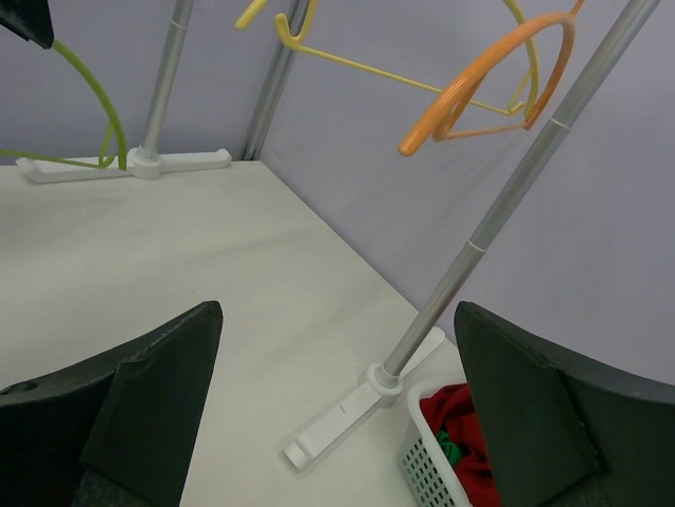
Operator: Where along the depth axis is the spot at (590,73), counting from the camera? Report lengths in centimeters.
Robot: Estimated at 35.0 cm.
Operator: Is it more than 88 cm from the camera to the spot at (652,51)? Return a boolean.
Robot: false
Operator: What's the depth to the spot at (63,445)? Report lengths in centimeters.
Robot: It's 6.6 cm away.
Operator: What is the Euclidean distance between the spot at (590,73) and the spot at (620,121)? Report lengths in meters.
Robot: It's about 0.235 m.
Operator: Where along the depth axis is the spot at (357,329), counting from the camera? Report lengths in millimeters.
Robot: Around 652 mm.
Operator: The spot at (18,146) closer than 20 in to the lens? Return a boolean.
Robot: false
